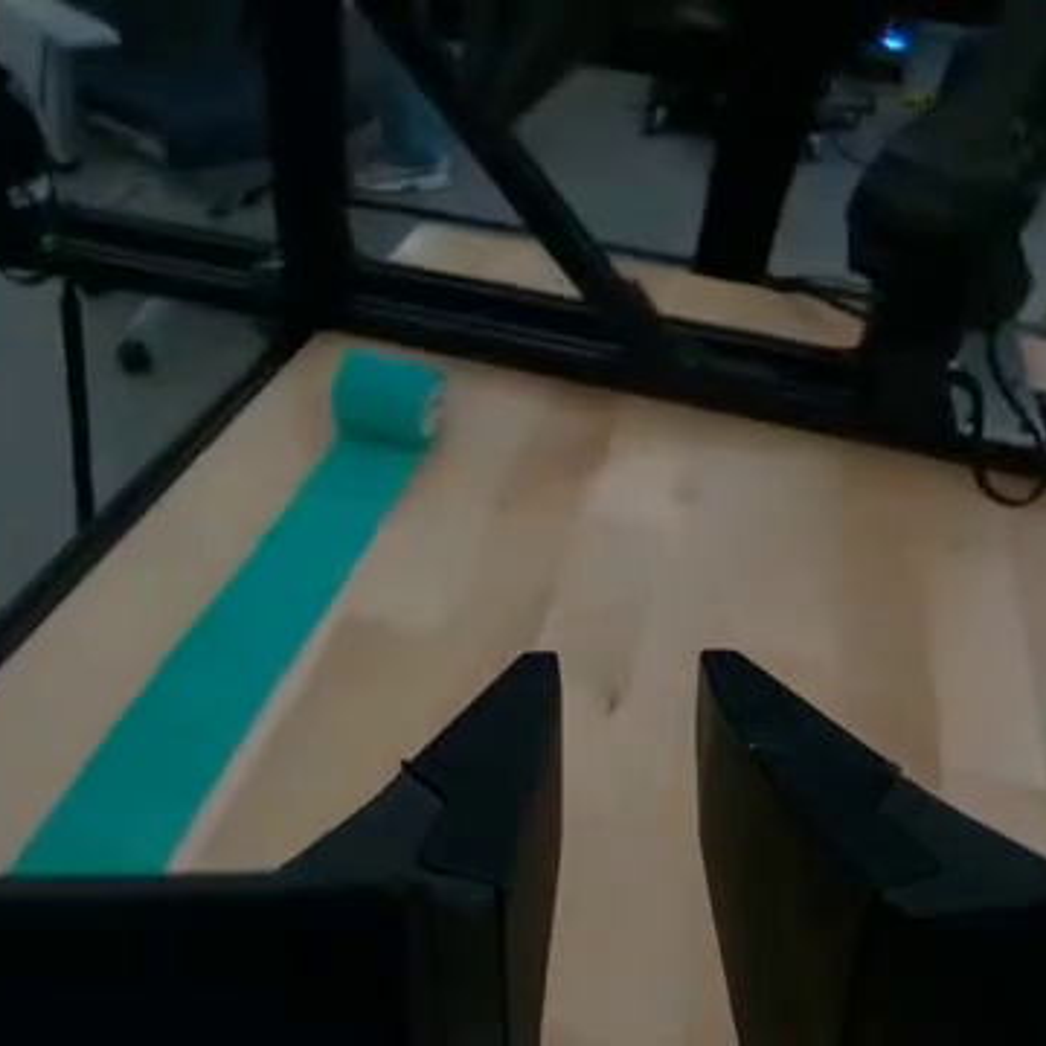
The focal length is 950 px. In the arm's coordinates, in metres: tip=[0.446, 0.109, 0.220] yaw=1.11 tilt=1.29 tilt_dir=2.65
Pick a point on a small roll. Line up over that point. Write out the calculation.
Small roll: pixel (387, 399)
Where the gripper would land: below the image
Gap right in the image ~ -0.070 m
Gap up in the image ~ 0.372 m
Image right, in the arm's axes = (cos(yaw), sin(yaw)) = (cos(1.11), sin(1.11)) = (0.445, 0.896)
Image up, in the arm's axes = (-sin(yaw), cos(yaw)) = (-0.896, 0.445)
Move = gap right * image right + gap up * image up = -0.070 * (0.445, 0.896) + 0.372 * (-0.896, 0.445) = (-0.364, 0.103) m
Goal = tip + move = (0.446, 0.109) + (-0.364, 0.103) = (0.082, 0.212) m
Distance to move = sqrt((-0.364)**2 + 0.103**2) = 0.378 m
Lined up already (within 0.02 m)? 0.378 >= 0.02, so no
